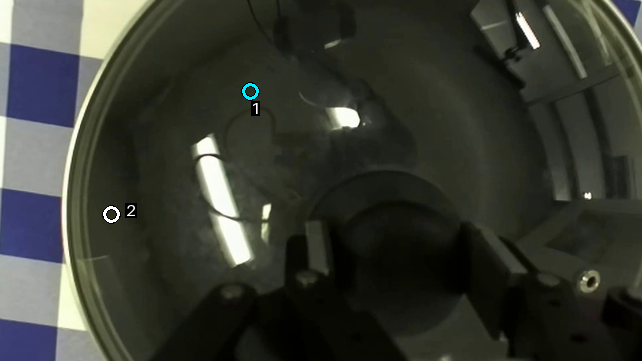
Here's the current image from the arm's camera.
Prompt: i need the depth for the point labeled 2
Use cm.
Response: 22.0cm

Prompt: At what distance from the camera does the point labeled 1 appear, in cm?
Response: 26.6cm

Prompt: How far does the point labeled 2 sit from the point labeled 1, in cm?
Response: 9.7cm

